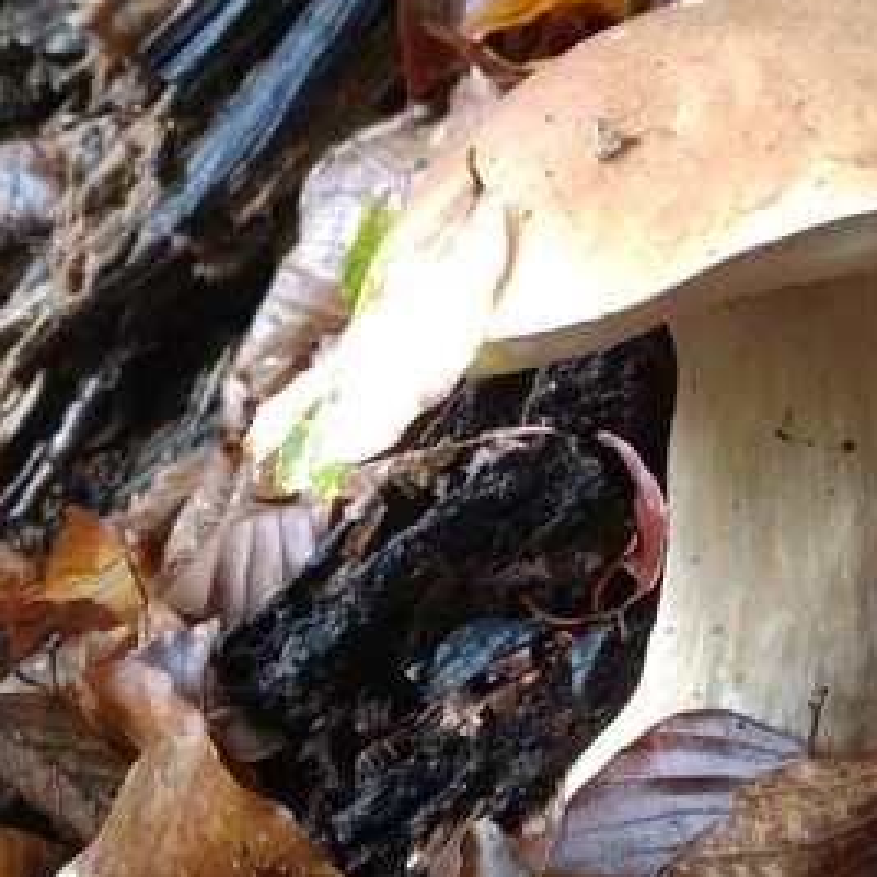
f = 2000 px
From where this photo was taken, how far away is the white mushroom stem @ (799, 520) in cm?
About 33.2 centimetres.
